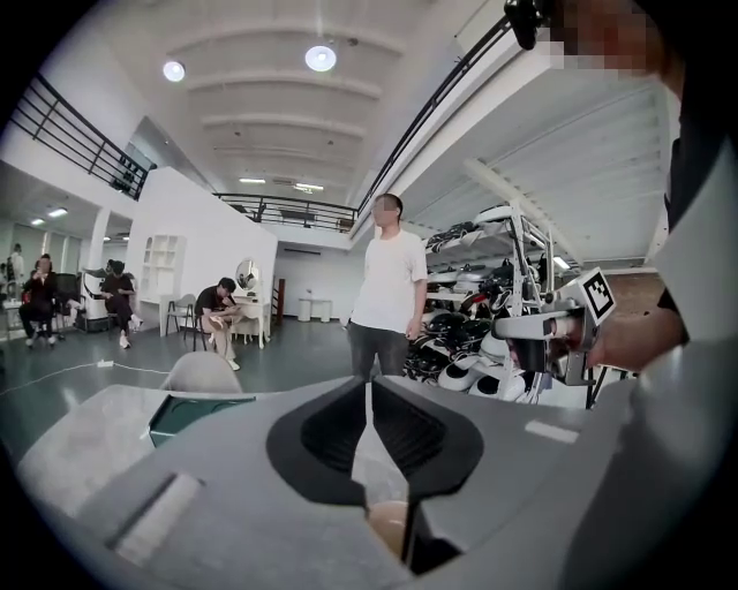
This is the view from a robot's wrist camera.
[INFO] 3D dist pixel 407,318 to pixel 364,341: 0.35m
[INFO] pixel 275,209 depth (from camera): 5.02m
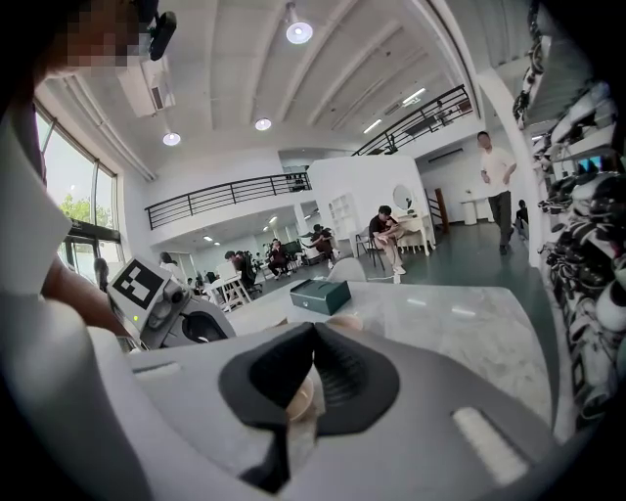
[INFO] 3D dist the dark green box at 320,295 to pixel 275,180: 5.81m
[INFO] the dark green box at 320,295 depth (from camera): 0.58m
